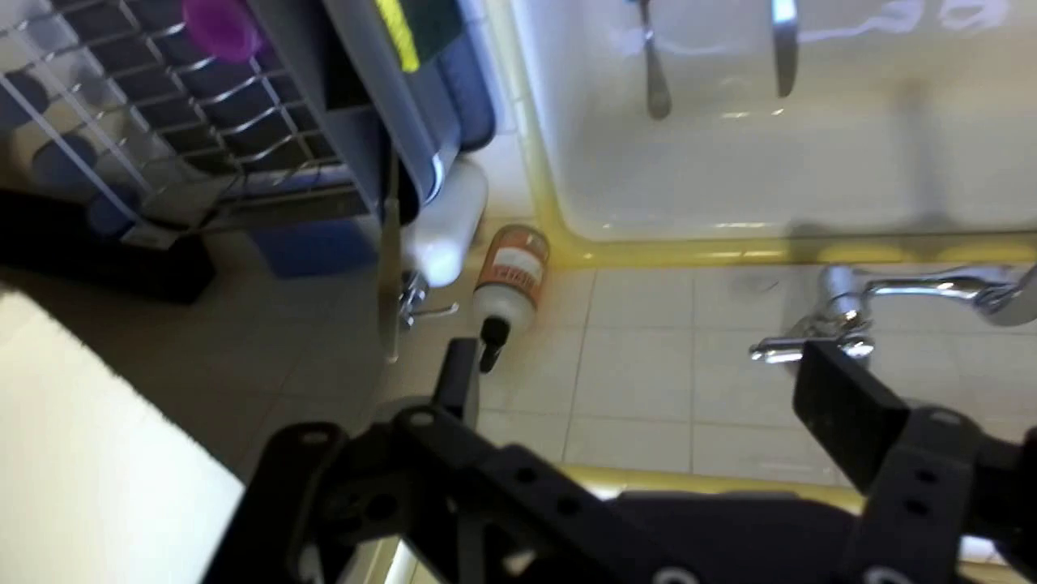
Distance, the plastic bottle at pixel (505, 301) to the white bottle at pixel (441, 232)?

0.097 m

Where along the depth axis is the white bottle at pixel (441, 232), counting from the camera?

0.544 m

How wide do my fingers need to spread to hold the plastic bottle at pixel (505, 301)?

0.064 m

Say the depth of the plastic bottle at pixel (505, 301).

0.590 m

